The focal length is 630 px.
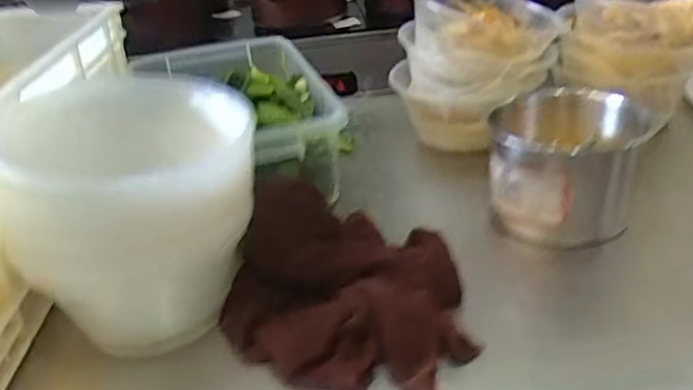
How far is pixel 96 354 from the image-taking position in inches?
17.23

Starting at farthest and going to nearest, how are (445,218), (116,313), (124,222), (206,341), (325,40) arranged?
(325,40), (445,218), (206,341), (116,313), (124,222)

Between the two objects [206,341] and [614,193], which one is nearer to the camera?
[206,341]

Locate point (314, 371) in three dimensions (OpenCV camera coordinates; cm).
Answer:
(-2.0, 11.3, 39.9)

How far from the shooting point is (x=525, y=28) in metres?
0.708

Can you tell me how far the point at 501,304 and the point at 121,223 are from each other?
0.319 m

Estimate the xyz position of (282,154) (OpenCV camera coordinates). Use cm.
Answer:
(-5.7, -3.6, 56.0)

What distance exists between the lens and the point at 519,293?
53.2 cm

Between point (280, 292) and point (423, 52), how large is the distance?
32.9 centimetres

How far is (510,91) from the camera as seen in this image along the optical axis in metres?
0.654

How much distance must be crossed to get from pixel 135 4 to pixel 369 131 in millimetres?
1081

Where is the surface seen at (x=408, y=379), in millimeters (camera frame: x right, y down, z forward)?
(39, 115, 390)

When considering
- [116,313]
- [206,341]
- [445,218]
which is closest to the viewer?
[116,313]

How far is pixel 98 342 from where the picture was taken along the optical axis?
0.437 meters

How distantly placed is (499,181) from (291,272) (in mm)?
204

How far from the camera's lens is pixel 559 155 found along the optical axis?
50.2 centimetres

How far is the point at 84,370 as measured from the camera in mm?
431

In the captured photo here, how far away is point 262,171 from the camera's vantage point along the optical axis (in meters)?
0.559

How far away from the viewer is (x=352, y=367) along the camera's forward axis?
39.6cm

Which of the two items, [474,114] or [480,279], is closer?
[480,279]

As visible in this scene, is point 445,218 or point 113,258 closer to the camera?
point 113,258

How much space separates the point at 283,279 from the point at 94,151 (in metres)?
0.203

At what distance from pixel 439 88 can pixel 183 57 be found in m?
0.338
